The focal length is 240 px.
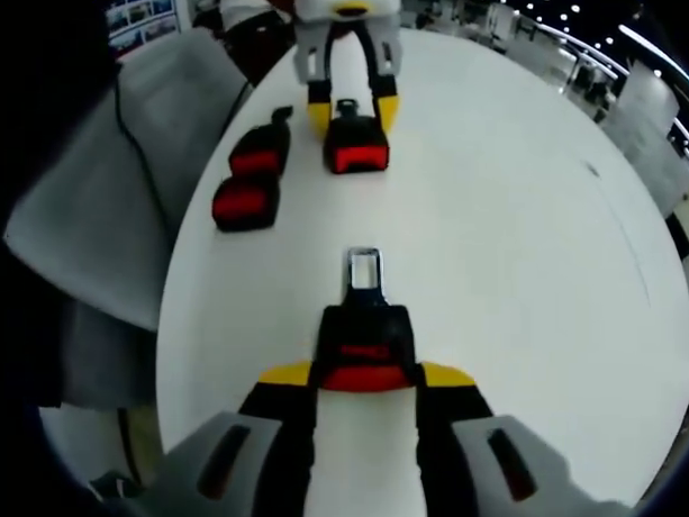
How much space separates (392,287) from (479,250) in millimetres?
78

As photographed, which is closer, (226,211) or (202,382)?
(202,382)

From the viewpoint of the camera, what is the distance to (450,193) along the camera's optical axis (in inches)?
7.51

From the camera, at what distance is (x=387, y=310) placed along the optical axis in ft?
0.420

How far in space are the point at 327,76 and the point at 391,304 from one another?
201mm

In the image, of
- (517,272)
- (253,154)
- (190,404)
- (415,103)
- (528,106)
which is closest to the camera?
(190,404)

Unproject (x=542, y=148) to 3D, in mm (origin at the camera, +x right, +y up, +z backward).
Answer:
(302, 172, -242)

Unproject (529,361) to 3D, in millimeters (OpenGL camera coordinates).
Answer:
(132, -74, -120)

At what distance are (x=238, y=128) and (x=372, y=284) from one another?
272mm

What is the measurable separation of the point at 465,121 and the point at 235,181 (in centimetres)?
29.6

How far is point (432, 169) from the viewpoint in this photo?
0.206 m

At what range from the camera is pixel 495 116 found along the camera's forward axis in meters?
0.276

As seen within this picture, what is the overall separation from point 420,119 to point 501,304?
23.7cm

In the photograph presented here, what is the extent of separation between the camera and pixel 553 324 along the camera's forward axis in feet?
0.426

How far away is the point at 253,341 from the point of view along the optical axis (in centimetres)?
13.9

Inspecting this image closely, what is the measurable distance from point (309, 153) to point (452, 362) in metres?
0.220

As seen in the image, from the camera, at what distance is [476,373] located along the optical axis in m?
0.122

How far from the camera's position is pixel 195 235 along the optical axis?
18.1cm

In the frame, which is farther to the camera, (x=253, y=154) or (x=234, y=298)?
(x=253, y=154)

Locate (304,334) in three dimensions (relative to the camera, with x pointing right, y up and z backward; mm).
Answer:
(-25, -47, -141)

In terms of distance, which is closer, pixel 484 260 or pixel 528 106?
pixel 484 260

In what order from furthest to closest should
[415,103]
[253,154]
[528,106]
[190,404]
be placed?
1. [528,106]
2. [415,103]
3. [253,154]
4. [190,404]

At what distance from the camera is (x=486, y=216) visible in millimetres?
179
